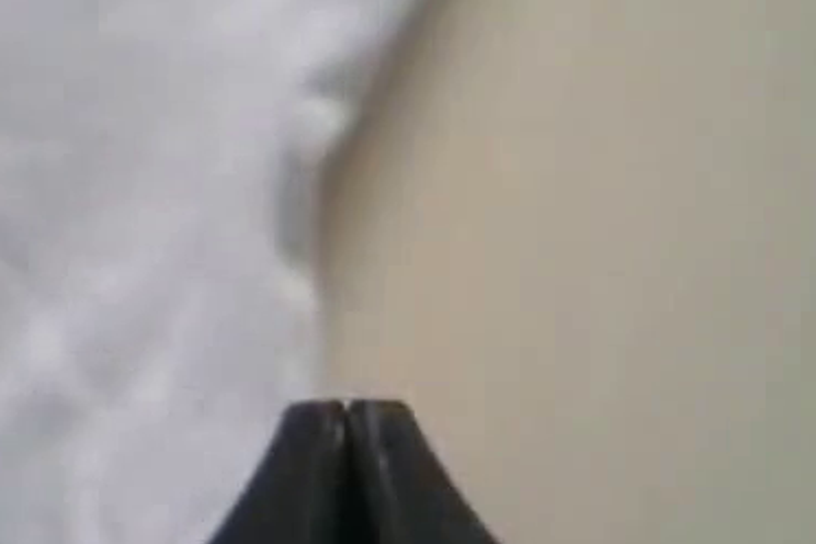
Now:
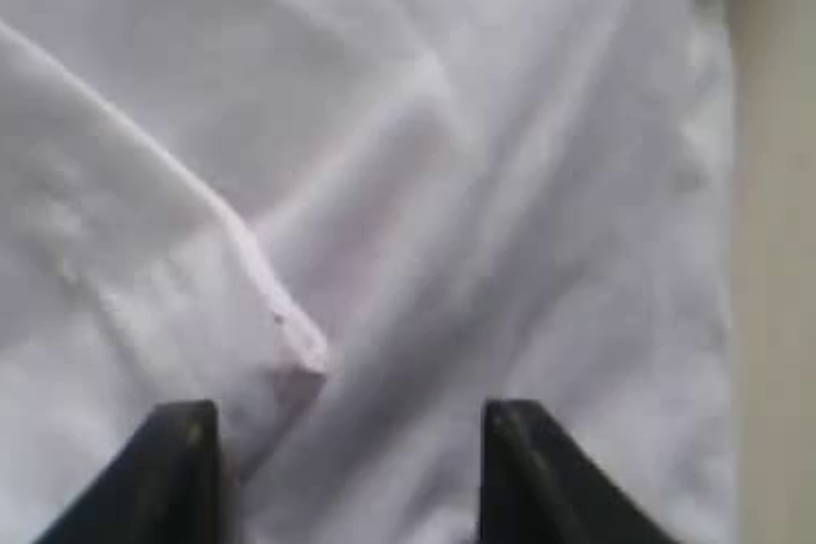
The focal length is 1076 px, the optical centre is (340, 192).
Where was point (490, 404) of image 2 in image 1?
on the gripper
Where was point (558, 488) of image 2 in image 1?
on the gripper
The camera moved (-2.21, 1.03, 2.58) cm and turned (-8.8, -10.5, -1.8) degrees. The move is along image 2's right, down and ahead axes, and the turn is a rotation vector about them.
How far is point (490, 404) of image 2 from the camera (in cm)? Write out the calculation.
Same point in image 1: it moves with the camera, so can't triangulate
Depth ≈ 11.7 cm
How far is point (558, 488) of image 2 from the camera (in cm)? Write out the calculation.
Same point in image 1: it moves with the camera, so can't triangulate
Depth ≈ 9.5 cm
